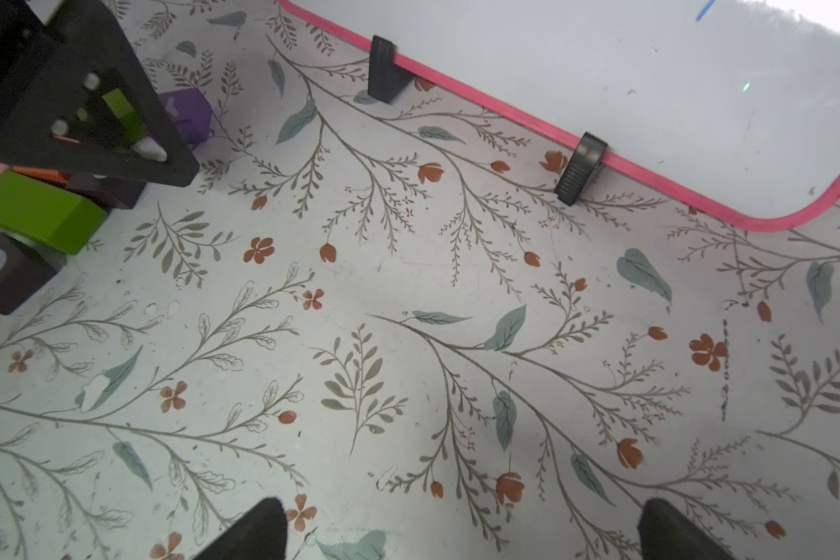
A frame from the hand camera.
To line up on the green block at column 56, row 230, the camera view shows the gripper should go up.
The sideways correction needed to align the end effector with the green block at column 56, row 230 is 221 mm left.
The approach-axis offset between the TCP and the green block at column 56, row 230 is 130 mm.
